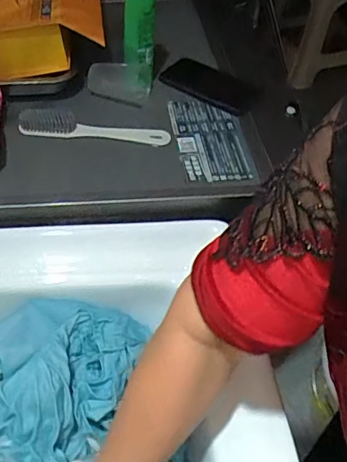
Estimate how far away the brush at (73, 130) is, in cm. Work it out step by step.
Edges: (18, 120), (168, 132)
True size across the line of sight ≈ 22.5 cm
Apparent size = √((168 - 18)² + (132 - 120)²) = 150 px
Focal length ≈ 470 px
Distance = focal length × true size / apparent size = 470 × 22.5 / 150 = 70.5 cm
